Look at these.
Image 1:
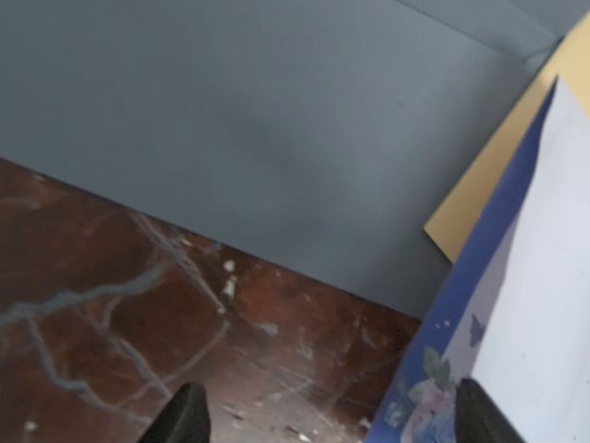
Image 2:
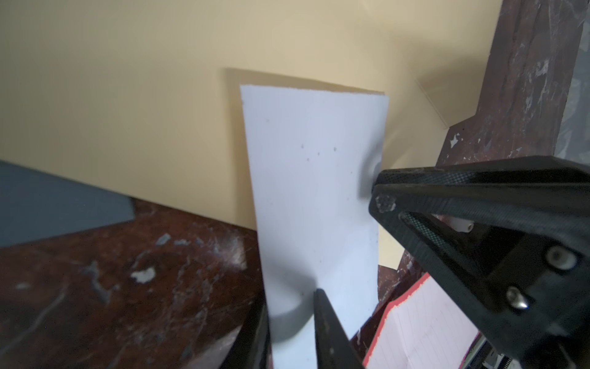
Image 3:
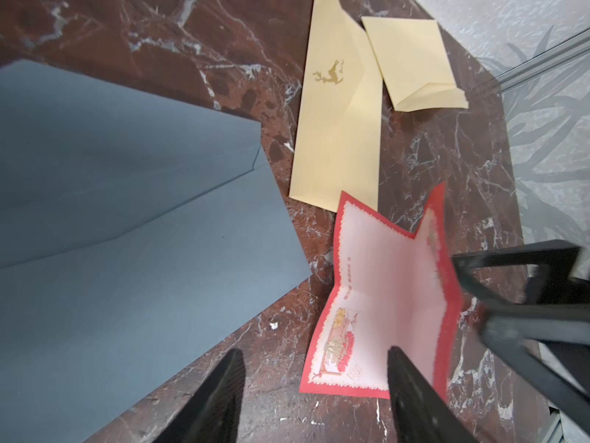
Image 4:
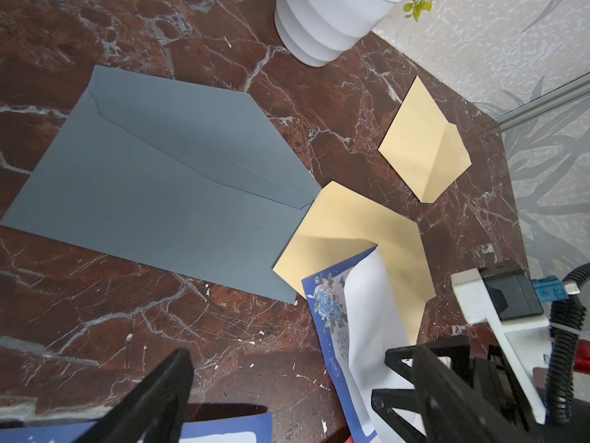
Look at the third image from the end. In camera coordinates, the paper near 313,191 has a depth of 4 in.
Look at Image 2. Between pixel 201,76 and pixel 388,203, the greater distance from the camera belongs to pixel 388,203.
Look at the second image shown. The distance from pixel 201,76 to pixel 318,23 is 2 in.
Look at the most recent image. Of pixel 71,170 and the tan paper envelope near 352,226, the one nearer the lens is pixel 71,170.
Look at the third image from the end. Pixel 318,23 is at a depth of 3 in.
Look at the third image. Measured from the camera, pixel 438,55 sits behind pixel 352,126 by 5 in.
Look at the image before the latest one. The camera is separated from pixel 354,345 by 9 in.
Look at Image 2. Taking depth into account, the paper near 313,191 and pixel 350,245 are 2 in apart.
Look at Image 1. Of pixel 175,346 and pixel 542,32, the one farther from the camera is pixel 542,32.
